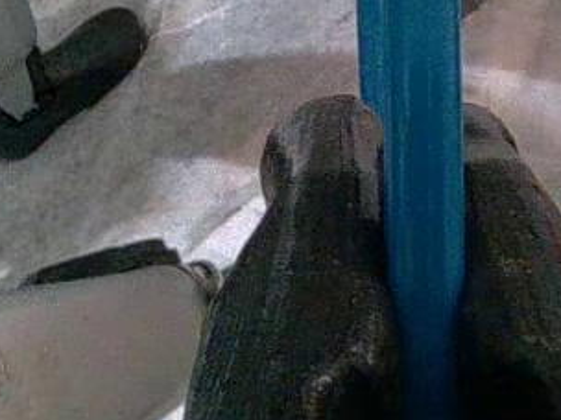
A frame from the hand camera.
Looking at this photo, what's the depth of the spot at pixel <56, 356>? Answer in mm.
264mm.
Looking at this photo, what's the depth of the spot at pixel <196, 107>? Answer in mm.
757mm.
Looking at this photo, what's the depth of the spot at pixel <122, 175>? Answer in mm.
762mm.
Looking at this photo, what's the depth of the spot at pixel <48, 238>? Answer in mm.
768mm.
